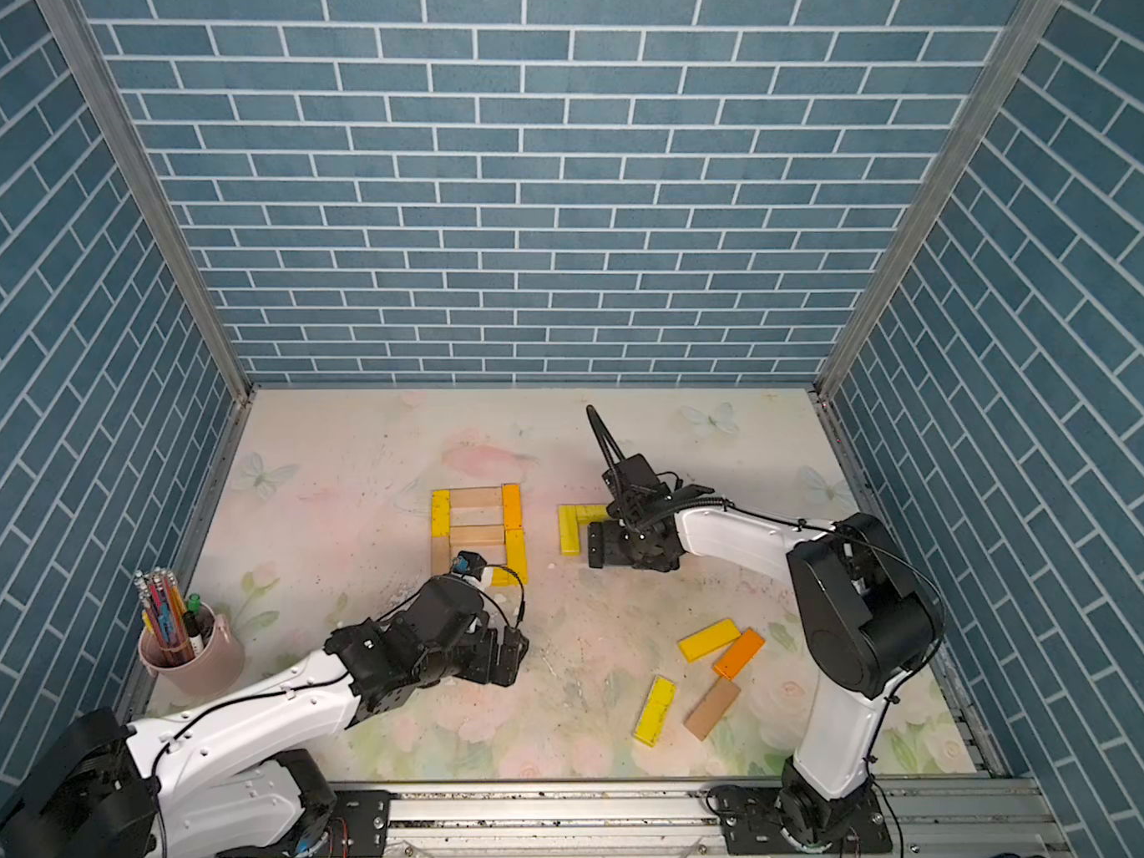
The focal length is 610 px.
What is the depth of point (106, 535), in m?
0.860
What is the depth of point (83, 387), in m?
0.810
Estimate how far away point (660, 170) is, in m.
0.929
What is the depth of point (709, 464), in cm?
112.4
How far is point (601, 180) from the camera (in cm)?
94.1
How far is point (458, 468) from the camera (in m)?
1.114
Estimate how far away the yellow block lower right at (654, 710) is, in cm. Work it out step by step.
Edge pixels: (643, 742), (666, 677)
Actual size ≈ 9.0 cm
Size in pixels = √((666 - 643)² + (742 - 677)²) = 69 px
Distance = focal length · actual size / size in pixels = 610 · 9.0 / 69 = 79.6 cm
